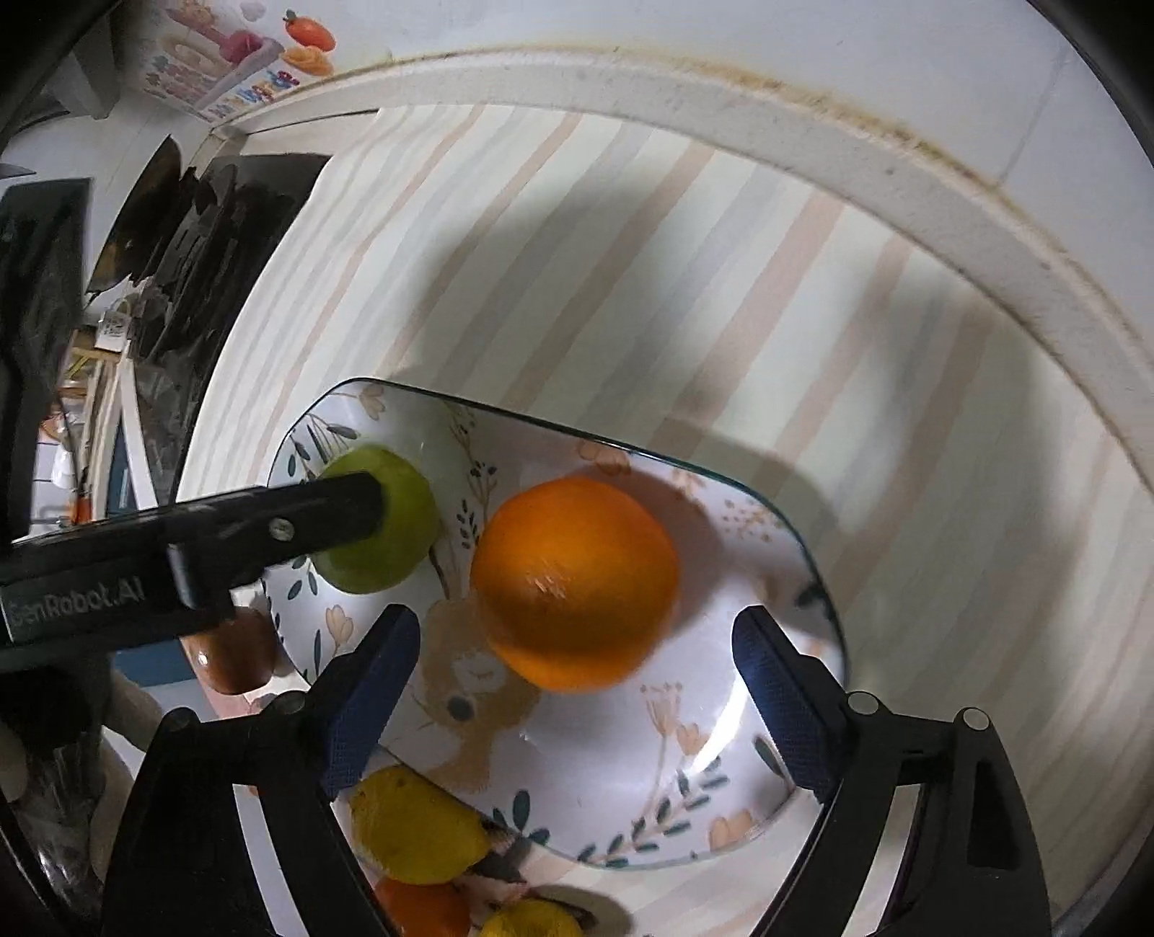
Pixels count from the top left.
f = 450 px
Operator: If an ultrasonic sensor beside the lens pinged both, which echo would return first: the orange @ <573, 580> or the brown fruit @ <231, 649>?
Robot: the orange
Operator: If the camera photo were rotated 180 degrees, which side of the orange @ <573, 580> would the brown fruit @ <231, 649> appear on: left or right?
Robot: right
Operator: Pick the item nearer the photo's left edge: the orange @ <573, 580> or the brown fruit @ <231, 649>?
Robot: the brown fruit
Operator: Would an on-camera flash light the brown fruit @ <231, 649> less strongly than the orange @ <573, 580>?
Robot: yes
